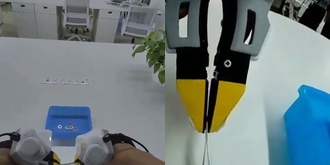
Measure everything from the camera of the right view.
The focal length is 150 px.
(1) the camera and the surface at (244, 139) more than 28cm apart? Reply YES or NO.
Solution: NO.
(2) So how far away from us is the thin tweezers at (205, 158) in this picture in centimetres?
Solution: It's about 12cm away.
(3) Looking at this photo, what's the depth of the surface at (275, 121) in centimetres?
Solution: The surface at (275, 121) sits about 19cm away.
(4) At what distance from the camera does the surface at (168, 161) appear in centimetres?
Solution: It's about 11cm away.
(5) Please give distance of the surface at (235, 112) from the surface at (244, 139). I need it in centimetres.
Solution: Around 4cm, point to point.
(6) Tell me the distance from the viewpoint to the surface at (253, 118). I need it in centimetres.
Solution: Roughly 18cm from the viewpoint.
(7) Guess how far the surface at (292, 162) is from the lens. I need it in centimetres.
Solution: Roughly 15cm from the viewpoint.
